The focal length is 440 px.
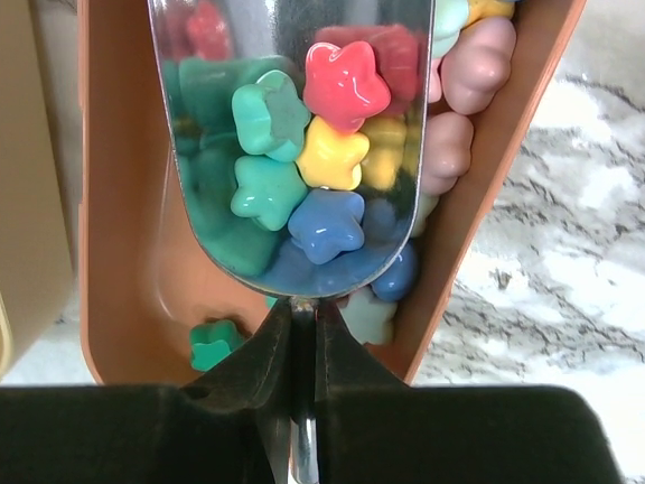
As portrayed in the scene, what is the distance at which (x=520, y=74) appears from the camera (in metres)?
0.11

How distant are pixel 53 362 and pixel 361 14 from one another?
19.6 cm

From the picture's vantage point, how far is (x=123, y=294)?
0.15 metres

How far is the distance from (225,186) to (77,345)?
0.13m

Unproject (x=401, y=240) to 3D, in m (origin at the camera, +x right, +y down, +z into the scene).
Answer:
(0.022, 0.000, 0.121)

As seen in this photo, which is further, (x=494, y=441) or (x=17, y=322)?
(x=17, y=322)

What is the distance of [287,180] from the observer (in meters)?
0.12

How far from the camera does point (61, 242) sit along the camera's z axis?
0.16 meters

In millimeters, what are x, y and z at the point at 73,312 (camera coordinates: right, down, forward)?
(-106, 30, 186)

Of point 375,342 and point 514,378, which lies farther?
point 514,378

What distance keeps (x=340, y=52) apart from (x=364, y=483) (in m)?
0.10

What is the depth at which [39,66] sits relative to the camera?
0.463ft

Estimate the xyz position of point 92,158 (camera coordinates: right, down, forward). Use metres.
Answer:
(-0.059, -0.021, 0.112)

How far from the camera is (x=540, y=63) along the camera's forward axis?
0.336 ft

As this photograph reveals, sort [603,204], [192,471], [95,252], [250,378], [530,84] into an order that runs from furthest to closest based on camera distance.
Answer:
[603,204] > [95,252] > [530,84] > [250,378] > [192,471]

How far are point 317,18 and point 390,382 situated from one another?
0.08 meters

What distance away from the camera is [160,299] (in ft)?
0.55

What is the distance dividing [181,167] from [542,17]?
0.311 feet

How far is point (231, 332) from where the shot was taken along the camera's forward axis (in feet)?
0.55

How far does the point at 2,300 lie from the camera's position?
13.0 centimetres

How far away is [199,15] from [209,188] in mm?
41

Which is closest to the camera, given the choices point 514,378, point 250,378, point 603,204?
point 250,378

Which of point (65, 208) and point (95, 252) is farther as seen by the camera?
point (65, 208)
